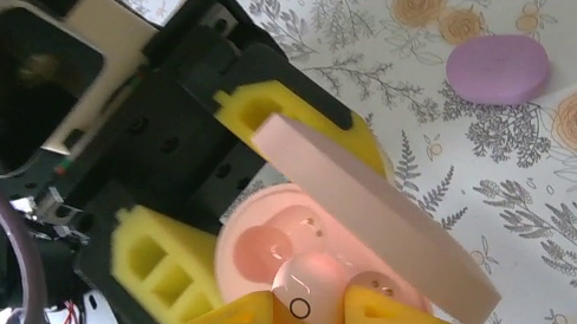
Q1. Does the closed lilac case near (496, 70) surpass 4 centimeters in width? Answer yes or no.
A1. Yes

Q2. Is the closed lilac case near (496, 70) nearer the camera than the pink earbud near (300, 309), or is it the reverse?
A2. pink earbud

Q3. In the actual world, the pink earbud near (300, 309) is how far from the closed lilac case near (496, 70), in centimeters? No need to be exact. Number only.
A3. 24

